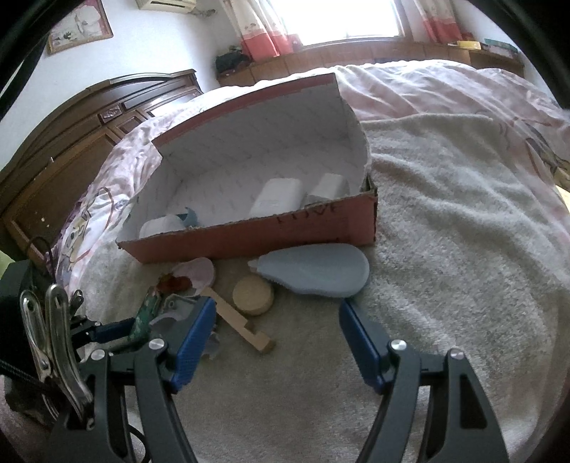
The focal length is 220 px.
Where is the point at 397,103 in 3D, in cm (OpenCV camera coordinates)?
(19.5, -22.6, 25.8)

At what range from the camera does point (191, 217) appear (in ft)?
0.768

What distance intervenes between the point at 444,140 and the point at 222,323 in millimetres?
317

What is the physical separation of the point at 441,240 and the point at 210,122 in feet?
0.953

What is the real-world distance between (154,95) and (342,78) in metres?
1.484

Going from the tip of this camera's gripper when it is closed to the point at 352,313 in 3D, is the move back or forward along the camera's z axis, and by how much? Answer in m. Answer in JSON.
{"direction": "back", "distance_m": 0.034}

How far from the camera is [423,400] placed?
82 millimetres

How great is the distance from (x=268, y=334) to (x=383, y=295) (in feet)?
0.280

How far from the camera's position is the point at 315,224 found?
14.3 centimetres

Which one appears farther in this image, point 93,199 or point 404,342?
point 93,199

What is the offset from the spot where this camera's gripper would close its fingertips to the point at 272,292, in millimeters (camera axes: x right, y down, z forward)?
(-4, -1, 28)

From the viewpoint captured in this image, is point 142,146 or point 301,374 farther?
point 142,146

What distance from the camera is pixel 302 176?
0.746 ft

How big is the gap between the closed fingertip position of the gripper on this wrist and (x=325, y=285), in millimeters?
33

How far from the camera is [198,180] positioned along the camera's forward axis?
31.4 cm

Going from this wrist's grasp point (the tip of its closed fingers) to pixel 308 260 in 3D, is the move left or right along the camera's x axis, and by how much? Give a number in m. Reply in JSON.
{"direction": "right", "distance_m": 0.022}

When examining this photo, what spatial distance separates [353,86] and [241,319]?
17.80 inches

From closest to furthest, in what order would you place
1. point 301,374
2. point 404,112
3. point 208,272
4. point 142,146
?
point 301,374 < point 208,272 < point 404,112 < point 142,146

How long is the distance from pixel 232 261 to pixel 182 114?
2.902 feet

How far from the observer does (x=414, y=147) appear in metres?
0.197

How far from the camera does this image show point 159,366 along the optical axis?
0.063 metres

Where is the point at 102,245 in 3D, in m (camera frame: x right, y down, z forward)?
(-0.321, 0.002, 0.310)

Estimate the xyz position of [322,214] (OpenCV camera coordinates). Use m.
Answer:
(0.029, -0.019, 0.135)

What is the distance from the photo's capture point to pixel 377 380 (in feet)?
0.198

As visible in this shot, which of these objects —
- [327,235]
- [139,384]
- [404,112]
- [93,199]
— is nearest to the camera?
[139,384]

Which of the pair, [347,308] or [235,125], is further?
[235,125]

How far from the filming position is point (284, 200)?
187 mm
